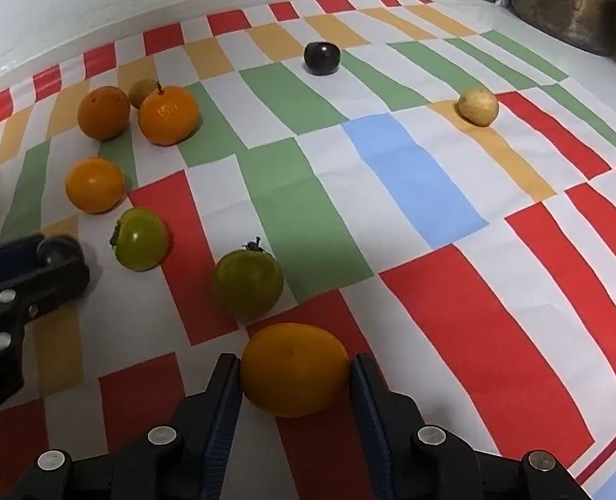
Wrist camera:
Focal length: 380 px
How far into the scene is the small orange fruit at (295,368), counting from the camera?
1) 44.3 cm
2) 27.6 cm
3) 17.2 cm
4) 10.7 cm

4) 10.7 cm

Estimate the camera's range to the checked cloth at (413,183).
1) 36.3 cm
2) 20.2 cm
3) 11.2 cm
4) 6.2 cm

2) 20.2 cm

From where the camera stands, is the surface at (433,295) or the surface at (254,91) closer?
1) the surface at (254,91)
2) the surface at (433,295)

2) the surface at (433,295)

quick check: the surface at (152,294) or the surface at (556,110) closer to cam?
1) the surface at (556,110)
2) the surface at (152,294)

2) the surface at (152,294)

How far off is the surface at (31,76) from whoever took this picture?
1) 30.9 cm
2) 19.5 cm

1) 30.9 cm

depth of the surface at (486,60)
1) 67.4 cm
2) 31.6 cm
3) 143.9 cm

2) 31.6 cm

If I drew a straight line from the small orange fruit at (295,368) to the surface at (556,110), how long would it be?
1) 30.8 cm
2) 48.4 cm

1) 30.8 cm

